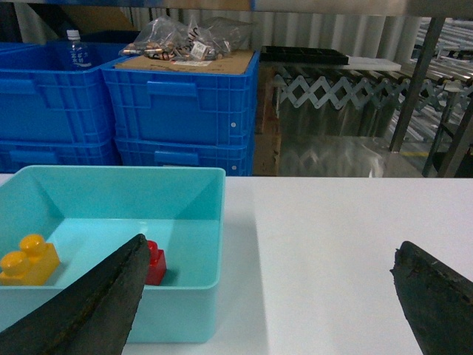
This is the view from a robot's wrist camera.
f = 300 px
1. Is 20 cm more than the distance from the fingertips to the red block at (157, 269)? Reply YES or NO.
NO
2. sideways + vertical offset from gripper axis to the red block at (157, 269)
11.9 cm to the left, 21.6 cm down
